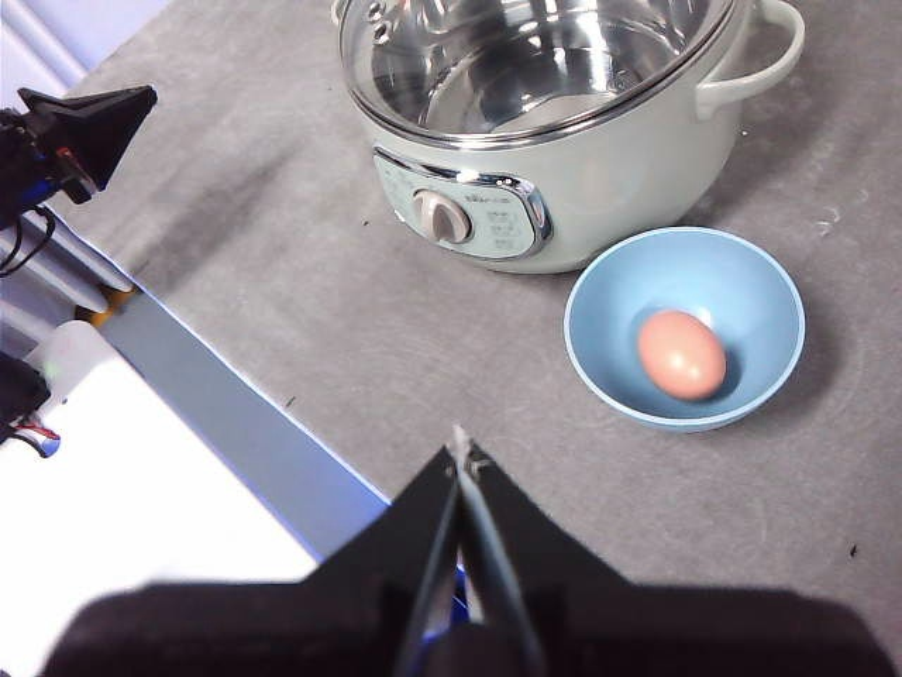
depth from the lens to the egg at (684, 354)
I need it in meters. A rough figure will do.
About 0.35 m
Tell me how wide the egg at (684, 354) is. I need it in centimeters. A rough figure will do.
About 6 cm
